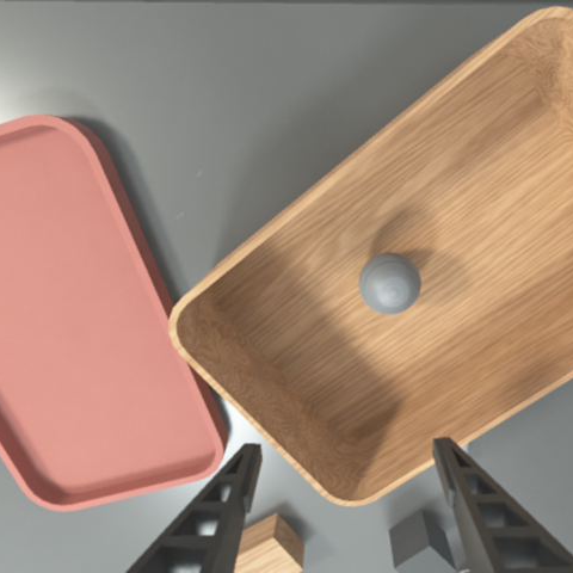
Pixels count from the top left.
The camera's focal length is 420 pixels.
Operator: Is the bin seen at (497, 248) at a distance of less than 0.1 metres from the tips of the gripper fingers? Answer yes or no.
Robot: No.
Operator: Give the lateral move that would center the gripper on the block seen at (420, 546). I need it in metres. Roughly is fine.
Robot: Close to 0.06 metres right.
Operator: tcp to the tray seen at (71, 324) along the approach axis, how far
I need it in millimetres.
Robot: 138 millimetres.
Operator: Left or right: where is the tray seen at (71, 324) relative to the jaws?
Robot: The answer is left.
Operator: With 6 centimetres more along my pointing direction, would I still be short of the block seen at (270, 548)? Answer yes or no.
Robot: Yes.
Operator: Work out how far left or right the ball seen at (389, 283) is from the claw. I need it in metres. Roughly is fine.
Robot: Probably 0.03 metres right.
